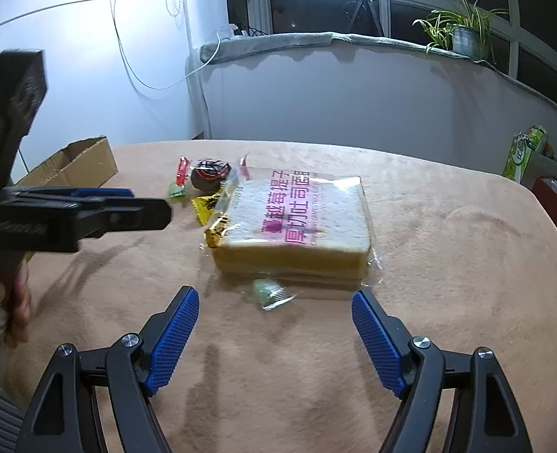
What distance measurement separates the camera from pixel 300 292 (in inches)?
6.11

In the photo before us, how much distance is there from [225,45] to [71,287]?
765 mm

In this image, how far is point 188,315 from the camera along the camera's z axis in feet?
0.322

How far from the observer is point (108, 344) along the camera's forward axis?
12.3cm

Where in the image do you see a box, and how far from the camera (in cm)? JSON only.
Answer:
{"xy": [72, 166], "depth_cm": 24.0}

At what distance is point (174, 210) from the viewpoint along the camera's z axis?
0.237 m

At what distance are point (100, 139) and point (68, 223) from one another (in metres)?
0.341

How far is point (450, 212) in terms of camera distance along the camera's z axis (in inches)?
8.19

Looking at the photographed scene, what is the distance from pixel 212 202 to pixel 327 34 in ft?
2.034

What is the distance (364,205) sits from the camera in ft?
0.563

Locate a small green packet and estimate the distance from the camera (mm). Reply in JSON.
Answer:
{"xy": [270, 292], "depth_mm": 146}

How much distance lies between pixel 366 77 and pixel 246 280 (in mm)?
669

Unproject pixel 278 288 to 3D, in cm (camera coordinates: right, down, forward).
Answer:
(0.0, 3.8, 15.0)

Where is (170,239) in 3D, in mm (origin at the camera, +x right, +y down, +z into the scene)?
(-95, 11, 204)

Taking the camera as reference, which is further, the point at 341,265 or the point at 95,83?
the point at 95,83

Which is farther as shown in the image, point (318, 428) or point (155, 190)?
point (155, 190)

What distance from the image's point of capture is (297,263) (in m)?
0.153

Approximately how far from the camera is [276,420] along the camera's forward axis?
0.309 feet
